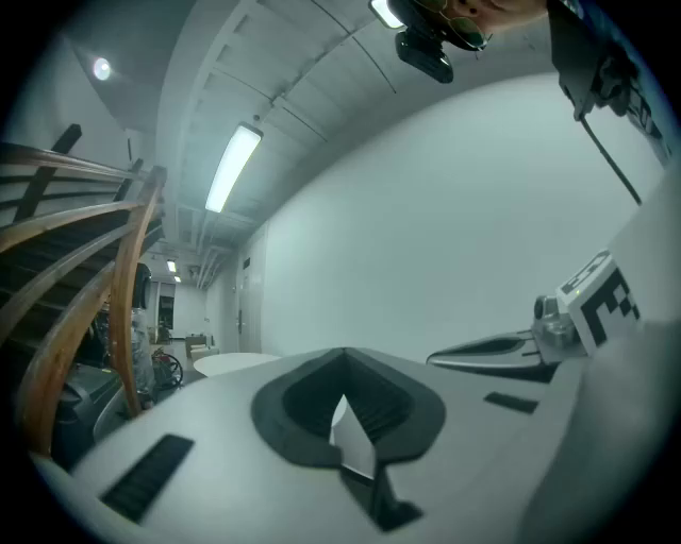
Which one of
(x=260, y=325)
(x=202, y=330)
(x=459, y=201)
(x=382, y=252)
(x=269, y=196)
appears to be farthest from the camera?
(x=202, y=330)

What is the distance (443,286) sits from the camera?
20.04 inches

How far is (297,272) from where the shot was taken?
3.551ft

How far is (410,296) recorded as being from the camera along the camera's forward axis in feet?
1.910

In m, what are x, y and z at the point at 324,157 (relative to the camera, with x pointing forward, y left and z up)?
(1.094, 0.128, 0.890)

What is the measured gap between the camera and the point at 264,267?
1460 mm

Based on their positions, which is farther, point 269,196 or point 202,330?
point 202,330

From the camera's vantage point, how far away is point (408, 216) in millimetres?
626

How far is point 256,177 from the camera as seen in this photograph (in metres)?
1.418

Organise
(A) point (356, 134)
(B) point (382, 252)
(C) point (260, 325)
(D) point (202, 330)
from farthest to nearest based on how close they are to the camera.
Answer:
(D) point (202, 330) → (C) point (260, 325) → (A) point (356, 134) → (B) point (382, 252)

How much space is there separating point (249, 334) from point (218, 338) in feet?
7.402

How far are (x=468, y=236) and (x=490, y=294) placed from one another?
21.0 cm

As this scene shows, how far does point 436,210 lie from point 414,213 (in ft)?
0.301

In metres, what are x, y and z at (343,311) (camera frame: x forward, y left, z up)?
(0.784, -0.013, -0.200)

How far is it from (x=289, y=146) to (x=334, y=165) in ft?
1.766

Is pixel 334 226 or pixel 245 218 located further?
pixel 245 218

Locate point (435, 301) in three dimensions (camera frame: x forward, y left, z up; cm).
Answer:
(51.8, -33.9, -10.5)

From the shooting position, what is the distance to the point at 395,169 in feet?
2.250

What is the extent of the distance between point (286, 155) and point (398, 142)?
1.031m

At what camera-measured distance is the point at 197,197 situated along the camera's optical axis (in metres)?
1.450

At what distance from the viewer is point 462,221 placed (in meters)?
0.484

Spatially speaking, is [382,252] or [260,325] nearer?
[382,252]

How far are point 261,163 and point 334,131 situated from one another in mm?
738
